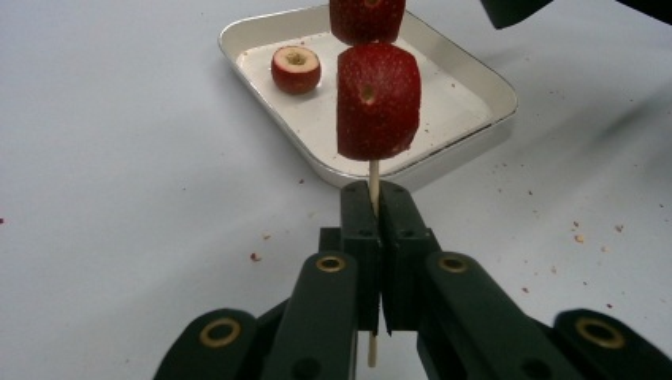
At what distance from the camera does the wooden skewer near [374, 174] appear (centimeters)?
About 9.1 cm
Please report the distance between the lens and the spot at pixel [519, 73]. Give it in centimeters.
About 27.0 cm
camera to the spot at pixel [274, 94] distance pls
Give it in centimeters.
About 20.5 cm
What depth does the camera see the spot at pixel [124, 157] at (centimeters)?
About 16.5 cm
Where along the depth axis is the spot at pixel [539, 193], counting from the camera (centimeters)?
About 19.0 cm
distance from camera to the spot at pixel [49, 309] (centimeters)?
About 12.0 cm
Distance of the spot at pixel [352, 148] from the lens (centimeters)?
About 8.6 cm
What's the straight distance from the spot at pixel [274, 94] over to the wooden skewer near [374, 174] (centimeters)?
About 13.5 cm
